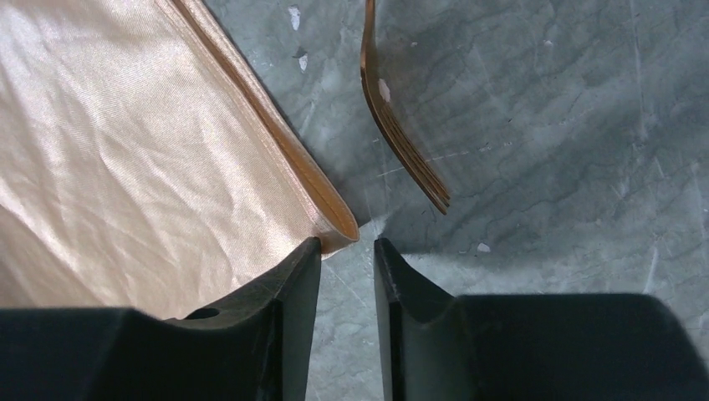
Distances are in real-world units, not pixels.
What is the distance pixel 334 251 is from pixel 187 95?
0.09 meters

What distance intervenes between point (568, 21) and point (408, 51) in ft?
0.14

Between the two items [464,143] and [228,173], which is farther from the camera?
[228,173]

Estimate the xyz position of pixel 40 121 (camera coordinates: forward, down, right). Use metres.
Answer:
(0.208, -0.045, -0.186)

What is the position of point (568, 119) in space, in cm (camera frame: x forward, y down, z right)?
(10.5, -2.3, 6.0)

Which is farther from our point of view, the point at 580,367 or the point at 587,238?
the point at 587,238

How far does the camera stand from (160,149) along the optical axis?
0.18 metres

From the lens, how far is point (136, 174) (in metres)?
0.20

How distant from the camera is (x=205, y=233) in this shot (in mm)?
194

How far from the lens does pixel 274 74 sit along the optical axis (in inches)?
5.34

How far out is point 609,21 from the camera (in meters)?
0.09

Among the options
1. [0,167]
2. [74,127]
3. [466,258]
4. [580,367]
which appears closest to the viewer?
[580,367]

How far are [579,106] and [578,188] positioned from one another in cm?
2.6

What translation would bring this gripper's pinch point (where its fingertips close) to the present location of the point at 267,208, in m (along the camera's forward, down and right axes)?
(0.018, -0.014, -0.038)

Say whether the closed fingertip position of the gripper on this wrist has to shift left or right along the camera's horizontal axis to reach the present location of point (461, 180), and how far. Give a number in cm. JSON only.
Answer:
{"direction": "right", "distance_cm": 4.0}

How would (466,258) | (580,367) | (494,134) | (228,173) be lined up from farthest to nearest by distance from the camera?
1. (228,173)
2. (466,258)
3. (494,134)
4. (580,367)

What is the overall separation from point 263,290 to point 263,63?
87 mm

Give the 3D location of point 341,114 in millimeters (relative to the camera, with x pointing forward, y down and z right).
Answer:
(133, -31, -7)

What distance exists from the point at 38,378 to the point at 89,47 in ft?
0.62

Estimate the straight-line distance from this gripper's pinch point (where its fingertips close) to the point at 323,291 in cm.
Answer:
4.3

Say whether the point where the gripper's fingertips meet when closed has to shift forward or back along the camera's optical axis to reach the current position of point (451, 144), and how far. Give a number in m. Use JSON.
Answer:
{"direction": "back", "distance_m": 0.027}

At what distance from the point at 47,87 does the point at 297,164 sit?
0.15 metres

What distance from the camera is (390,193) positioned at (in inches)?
5.49

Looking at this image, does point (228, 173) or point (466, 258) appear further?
point (228, 173)

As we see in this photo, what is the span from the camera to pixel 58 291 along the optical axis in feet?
1.02

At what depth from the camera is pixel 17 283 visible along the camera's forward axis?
341 mm

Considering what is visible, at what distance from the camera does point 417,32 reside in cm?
11.0
